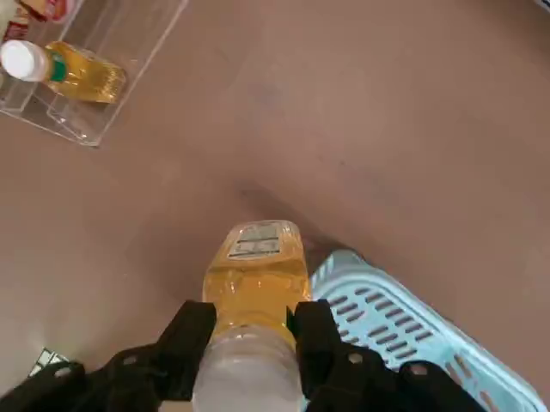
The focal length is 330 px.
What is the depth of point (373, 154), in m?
0.502
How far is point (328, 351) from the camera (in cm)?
10.4
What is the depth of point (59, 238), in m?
0.577
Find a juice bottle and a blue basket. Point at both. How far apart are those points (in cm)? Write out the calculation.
Juice bottle: pixel (71, 70), depth ≈ 40.7 cm
Blue basket: pixel (379, 315), depth ≈ 55.3 cm
Difference across the image ≈ 55.0 cm
Depth difference = 55.3 − 40.7 = 14.6 cm
Total distance = √(difference across the image² + depth difference²) = √(55.0² + 14.6²) = 56.9 cm
